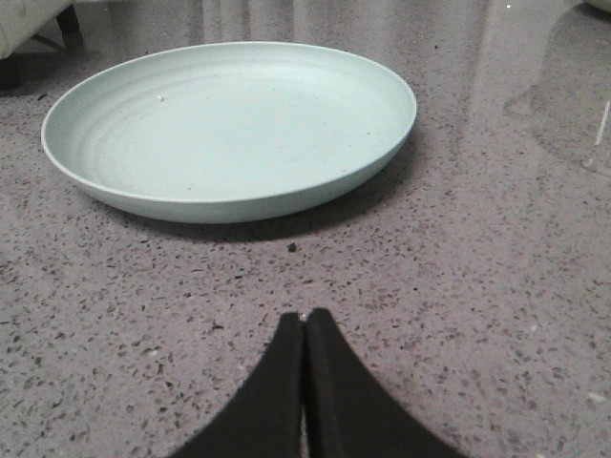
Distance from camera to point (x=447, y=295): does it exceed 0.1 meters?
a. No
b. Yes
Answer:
b
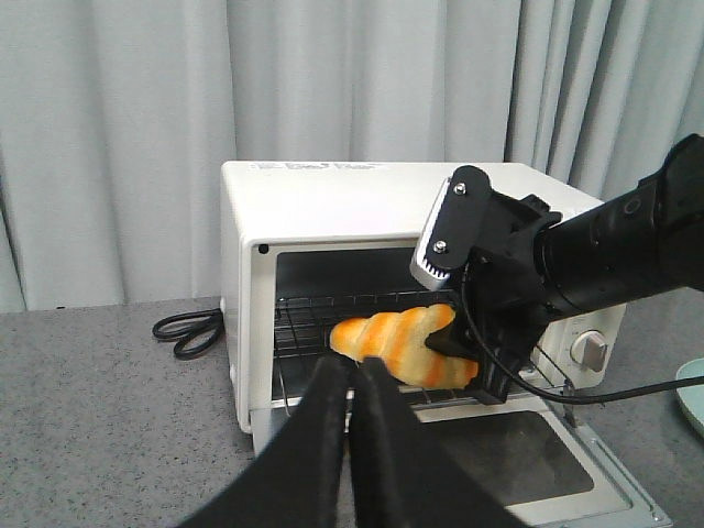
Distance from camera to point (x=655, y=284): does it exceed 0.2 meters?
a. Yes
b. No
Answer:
a
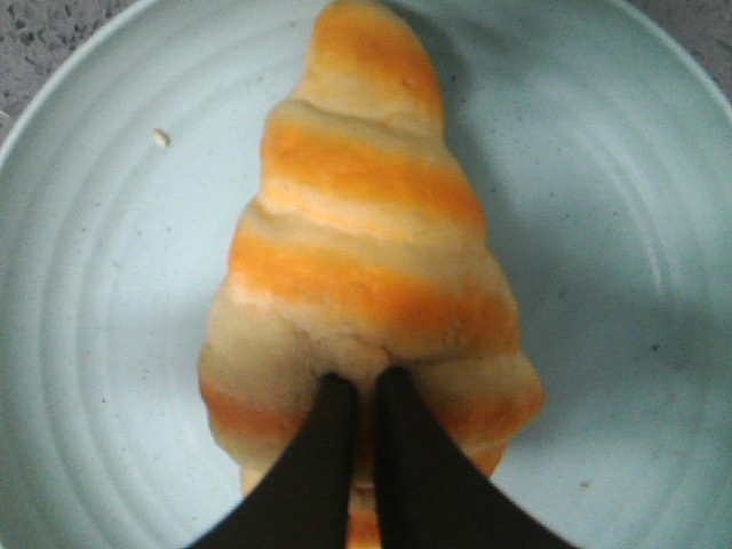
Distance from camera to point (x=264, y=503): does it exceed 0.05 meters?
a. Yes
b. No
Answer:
a
